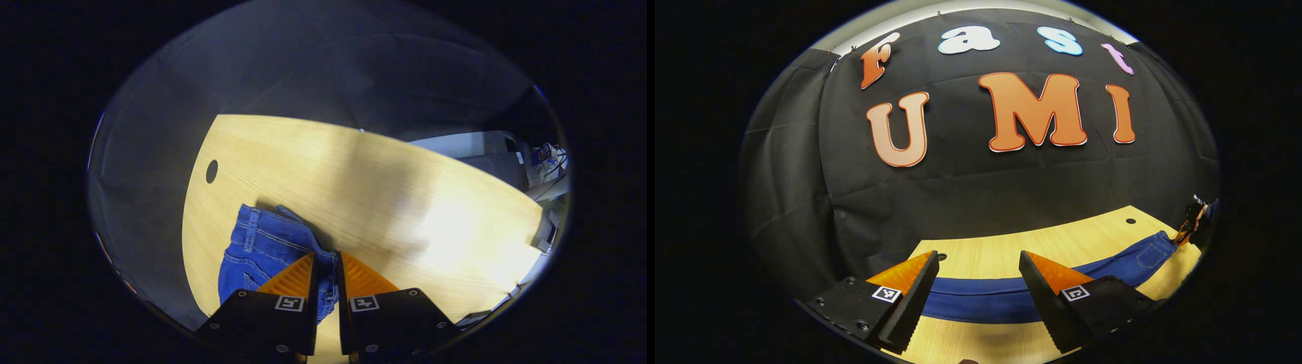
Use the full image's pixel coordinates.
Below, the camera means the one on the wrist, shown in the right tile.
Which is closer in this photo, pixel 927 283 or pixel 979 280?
pixel 927 283

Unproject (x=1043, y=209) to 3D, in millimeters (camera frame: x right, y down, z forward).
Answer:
(288, 121, 656)

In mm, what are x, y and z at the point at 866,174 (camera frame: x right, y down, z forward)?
(-489, -50, 592)

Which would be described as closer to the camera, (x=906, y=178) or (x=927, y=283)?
(x=927, y=283)

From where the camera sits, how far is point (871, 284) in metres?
0.066

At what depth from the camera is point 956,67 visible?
440mm

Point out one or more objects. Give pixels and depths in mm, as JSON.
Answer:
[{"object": "wooden table", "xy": [988, 253], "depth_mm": 625}]

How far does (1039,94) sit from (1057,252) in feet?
2.239

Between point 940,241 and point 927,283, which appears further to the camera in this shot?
point 940,241

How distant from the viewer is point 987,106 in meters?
0.498

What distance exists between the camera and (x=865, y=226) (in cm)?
66.3

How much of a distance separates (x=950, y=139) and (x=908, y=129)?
17.8cm

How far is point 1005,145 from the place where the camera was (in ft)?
1.778

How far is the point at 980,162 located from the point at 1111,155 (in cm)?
60.2

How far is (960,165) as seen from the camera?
58.8 cm

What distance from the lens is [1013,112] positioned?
0.491 metres

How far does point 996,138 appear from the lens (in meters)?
0.536

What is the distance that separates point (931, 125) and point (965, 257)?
1.993ft
